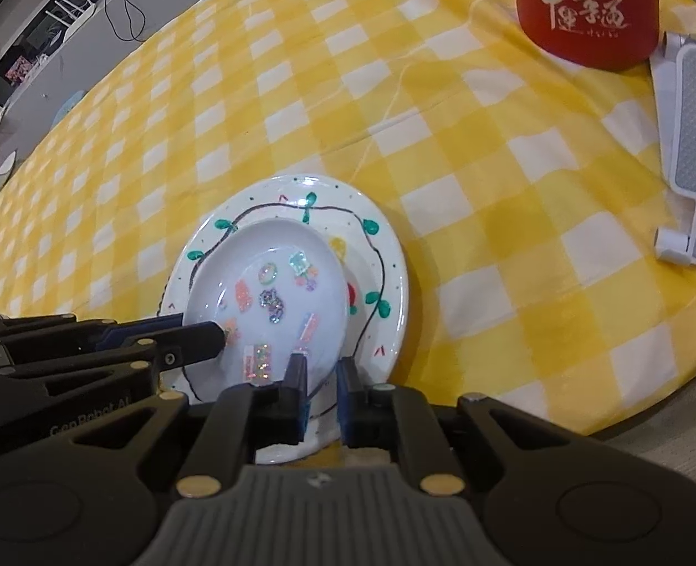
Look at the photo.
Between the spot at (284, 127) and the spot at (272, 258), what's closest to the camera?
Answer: The spot at (272, 258) is in front.
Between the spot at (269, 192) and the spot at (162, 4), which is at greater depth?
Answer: The spot at (162, 4) is further.
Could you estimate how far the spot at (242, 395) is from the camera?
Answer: Close to 3.5 inches.
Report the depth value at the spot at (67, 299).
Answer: About 12.6 inches.
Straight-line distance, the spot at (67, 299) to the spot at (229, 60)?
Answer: Roughly 10.6 inches.
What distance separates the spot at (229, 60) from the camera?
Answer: Roughly 13.2 inches.
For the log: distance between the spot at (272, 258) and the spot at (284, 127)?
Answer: 5.1 inches or so.
